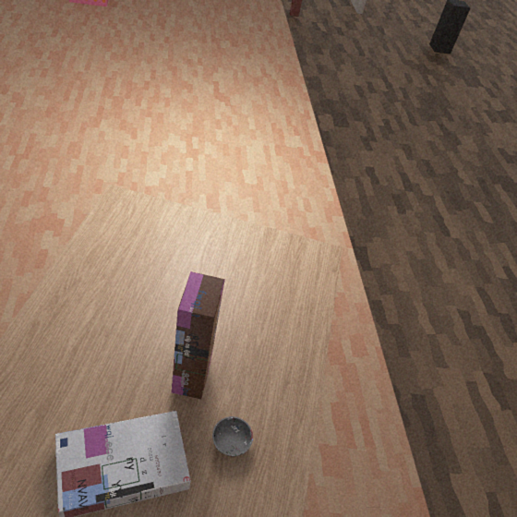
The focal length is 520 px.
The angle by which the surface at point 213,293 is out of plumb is 90 deg.
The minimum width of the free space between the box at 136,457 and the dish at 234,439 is 3.8 cm.
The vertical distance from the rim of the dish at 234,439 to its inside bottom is 1.2 cm.
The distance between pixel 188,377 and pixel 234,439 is 9.8 cm.
